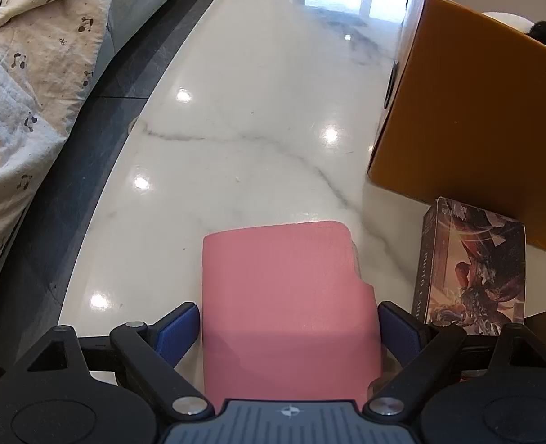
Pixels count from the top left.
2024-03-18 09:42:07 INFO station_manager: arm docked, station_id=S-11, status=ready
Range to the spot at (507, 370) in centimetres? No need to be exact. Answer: It's about 6 cm away.
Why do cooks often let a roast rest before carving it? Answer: Resting lets the juices settle back through the meat so that less runs out when it is cut.
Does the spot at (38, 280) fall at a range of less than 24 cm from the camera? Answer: no
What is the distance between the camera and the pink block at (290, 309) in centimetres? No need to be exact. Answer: The camera is 13 cm from the pink block at (290, 309).
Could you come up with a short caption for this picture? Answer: A robot gripper reaches around a pink object on a glossy marbled tabletop.
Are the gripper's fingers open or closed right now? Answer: The gripper is open, with its fingers spread apart on either side of the pink object.
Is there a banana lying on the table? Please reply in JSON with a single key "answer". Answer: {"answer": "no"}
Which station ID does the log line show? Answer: The log line shows station ID S-11.
